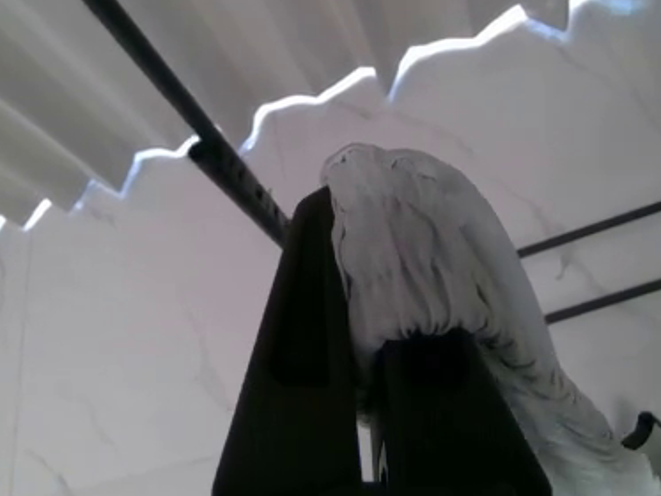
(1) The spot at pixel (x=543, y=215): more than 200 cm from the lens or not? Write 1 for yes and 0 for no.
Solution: 0
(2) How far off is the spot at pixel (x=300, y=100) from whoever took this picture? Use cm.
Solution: 150.5 cm.
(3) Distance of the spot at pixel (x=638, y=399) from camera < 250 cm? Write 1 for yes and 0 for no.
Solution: 1
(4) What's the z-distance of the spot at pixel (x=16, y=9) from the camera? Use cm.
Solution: 107.8 cm.
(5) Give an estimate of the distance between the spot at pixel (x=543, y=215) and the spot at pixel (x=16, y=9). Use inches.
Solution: 45.2 in.
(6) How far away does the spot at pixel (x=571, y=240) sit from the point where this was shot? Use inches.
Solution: 46.2 in.
